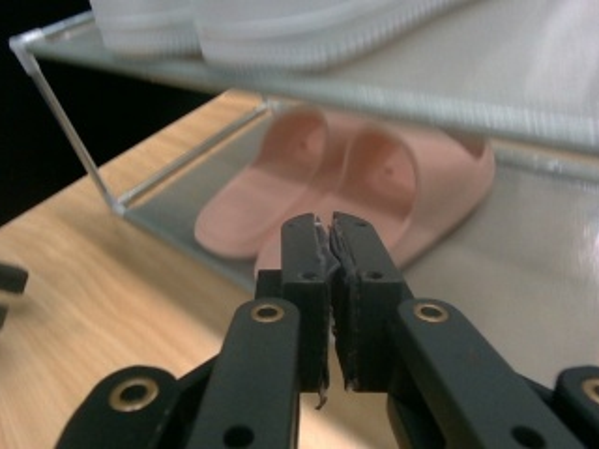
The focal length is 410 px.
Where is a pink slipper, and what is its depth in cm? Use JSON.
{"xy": [425, 182], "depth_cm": 30.4}
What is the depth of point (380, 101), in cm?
14.3
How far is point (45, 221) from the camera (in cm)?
47.8
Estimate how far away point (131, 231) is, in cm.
43.0
